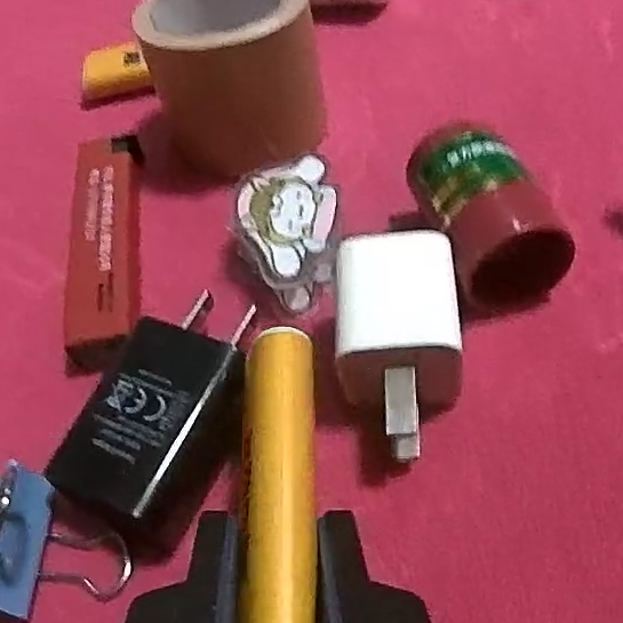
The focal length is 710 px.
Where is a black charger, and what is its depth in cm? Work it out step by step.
Pixel: (153, 416)
Opposite edges: (101, 520), (216, 339)
Size in the image = sqrt((216 - 101)^2 + (520 - 339)^2) = 214 px
Physical size ≈ 4.4 cm
Depth = focal length * physical size / size in the image = 710 * 4.4 / 214 = 14.6 cm
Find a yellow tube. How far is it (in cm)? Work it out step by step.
Pixel: (273, 498)
Opposite edges: (242, 548), (318, 548)
Size in the image = 318 - 242 = 76 px
Physical size ≈ 1.2 cm
Depth = focal length * physical size / size in the image = 710 * 1.2 / 76 = 11.2 cm
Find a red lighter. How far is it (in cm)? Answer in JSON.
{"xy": [100, 238], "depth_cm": 18.2}
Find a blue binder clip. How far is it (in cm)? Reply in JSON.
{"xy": [4, 542], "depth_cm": 13.7}
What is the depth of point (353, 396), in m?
0.149
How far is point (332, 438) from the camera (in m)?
0.154
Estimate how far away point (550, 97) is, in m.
0.206
